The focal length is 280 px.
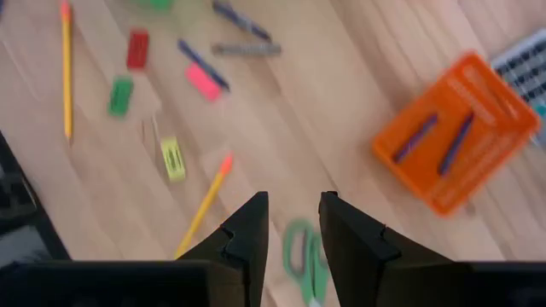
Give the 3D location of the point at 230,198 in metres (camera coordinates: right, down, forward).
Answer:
(-0.050, 0.053, 0.347)

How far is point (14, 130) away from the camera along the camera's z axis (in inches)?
13.79

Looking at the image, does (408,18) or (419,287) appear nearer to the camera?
(419,287)

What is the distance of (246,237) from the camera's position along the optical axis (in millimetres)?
69

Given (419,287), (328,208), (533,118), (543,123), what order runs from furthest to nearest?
(543,123), (533,118), (328,208), (419,287)

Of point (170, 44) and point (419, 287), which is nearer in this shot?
point (419, 287)

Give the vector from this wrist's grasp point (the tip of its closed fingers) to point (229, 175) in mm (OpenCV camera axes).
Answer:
(-63, 6, 238)

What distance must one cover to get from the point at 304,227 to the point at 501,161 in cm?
22.6

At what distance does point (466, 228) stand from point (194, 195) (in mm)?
345

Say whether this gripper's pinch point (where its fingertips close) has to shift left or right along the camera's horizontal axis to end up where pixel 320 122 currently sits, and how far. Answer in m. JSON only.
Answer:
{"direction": "right", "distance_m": 0.052}

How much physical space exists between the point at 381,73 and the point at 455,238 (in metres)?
0.23

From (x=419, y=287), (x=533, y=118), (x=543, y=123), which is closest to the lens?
(x=419, y=287)

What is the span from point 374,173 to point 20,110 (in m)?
0.46

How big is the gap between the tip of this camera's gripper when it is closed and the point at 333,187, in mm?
249

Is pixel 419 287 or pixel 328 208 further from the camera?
pixel 328 208

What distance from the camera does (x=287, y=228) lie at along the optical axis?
34.4cm

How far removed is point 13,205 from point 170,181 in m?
0.17

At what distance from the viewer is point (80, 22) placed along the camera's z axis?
354 millimetres

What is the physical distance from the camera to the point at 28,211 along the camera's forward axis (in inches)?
12.82

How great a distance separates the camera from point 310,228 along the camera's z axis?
1.129ft

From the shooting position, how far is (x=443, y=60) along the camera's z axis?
0.35 m

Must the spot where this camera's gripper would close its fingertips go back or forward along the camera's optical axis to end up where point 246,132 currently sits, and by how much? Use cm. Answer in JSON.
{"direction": "forward", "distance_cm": 24.0}

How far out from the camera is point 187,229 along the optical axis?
0.34 m

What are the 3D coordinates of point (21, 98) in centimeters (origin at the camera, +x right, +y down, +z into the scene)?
(-32.0, -7.4, 35.1)

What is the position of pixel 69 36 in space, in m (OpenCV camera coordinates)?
(-0.258, -0.154, 0.351)

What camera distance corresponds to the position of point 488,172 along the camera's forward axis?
0.949 ft

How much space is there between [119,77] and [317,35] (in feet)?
0.85
